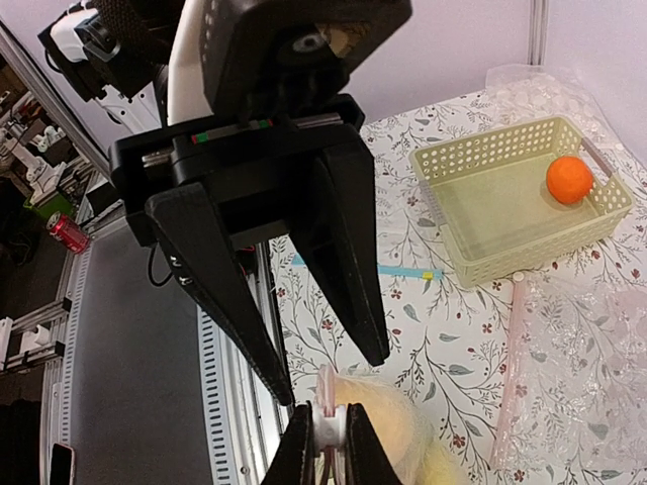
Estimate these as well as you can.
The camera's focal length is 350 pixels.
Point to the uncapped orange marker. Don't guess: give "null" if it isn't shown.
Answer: null
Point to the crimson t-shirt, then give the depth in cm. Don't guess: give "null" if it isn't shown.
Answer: null
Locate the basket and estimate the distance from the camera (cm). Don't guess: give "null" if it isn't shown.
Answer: <505, 253>, 36.3 cm
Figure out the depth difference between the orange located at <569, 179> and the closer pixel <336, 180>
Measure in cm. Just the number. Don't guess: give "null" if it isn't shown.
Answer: 29.8
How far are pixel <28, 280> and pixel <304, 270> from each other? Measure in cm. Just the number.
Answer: 288.3
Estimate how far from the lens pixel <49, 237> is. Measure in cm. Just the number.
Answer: 231.8
